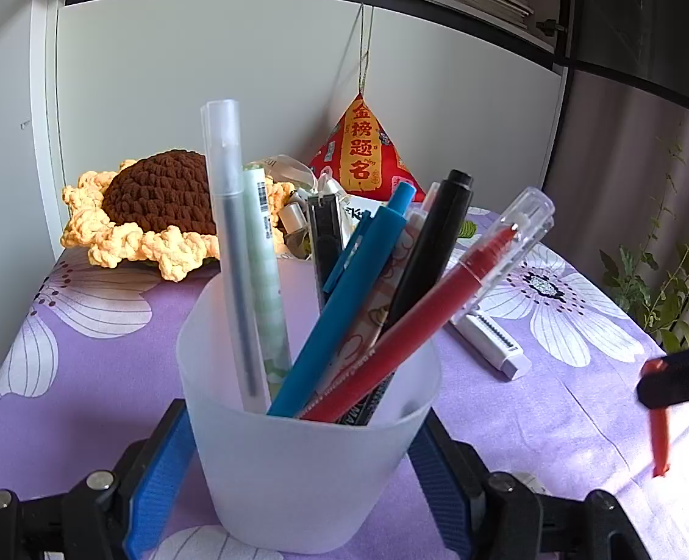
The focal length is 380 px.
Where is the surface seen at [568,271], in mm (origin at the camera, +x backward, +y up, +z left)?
(-422, 16, -291)

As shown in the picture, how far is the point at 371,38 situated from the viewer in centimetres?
56.0

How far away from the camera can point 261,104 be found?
0.564m

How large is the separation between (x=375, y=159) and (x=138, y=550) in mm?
545

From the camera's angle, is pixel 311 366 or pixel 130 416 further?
pixel 130 416

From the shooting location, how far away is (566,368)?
255 millimetres

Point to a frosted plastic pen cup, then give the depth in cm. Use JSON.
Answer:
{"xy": [309, 462], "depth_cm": 7.9}

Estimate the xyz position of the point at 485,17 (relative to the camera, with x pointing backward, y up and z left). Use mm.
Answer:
(-605, 553, -309)

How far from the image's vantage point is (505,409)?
0.211 m

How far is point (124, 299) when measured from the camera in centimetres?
24.3

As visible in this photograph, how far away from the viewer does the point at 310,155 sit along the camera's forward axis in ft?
2.108

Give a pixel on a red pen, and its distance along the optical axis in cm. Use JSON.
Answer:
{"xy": [431, 321], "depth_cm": 9.3}

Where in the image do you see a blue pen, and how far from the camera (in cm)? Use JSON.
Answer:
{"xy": [346, 303], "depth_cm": 11.2}

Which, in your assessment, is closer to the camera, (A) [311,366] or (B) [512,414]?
(A) [311,366]

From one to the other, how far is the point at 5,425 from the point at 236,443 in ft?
0.556

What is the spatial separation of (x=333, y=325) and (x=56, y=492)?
5.91 inches

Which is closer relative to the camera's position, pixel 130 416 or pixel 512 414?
pixel 130 416

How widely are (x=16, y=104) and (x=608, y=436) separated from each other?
0.773 metres

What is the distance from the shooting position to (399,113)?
65.7 centimetres

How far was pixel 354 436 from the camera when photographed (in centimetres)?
7.6
